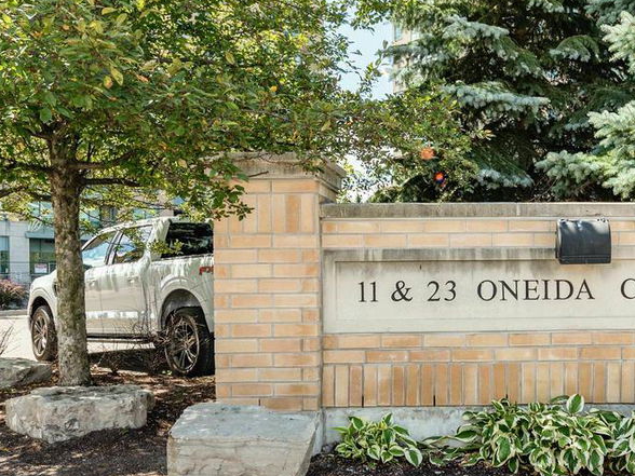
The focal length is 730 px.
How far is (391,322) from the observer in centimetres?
505

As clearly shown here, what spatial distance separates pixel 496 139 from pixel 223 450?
547 centimetres

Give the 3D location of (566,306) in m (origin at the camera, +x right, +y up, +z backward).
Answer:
(1.72, -0.47, -4.81)

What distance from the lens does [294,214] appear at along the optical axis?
5.06 m

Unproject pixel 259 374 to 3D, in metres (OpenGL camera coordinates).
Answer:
(-0.32, -0.89, -5.10)

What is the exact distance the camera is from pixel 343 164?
622 centimetres

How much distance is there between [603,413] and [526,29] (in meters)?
5.66

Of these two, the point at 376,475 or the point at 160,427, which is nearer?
the point at 376,475

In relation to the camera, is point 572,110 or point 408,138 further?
point 572,110

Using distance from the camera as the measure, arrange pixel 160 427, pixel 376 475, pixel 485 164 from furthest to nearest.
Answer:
1. pixel 485 164
2. pixel 160 427
3. pixel 376 475

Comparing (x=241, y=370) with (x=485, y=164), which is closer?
(x=241, y=370)

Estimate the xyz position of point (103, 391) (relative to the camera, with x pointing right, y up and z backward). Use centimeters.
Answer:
(-145, -110, -590)

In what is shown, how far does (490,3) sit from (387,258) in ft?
15.8

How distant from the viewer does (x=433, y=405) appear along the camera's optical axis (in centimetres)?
500

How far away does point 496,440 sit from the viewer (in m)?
4.58

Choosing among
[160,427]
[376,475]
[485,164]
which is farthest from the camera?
[485,164]

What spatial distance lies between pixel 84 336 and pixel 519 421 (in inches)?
146

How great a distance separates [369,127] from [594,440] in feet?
8.46

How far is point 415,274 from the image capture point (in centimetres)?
502

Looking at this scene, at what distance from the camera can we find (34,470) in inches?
199

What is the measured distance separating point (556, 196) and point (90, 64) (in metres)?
5.47

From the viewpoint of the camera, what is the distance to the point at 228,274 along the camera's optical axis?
17.0ft

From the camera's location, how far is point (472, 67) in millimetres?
8572
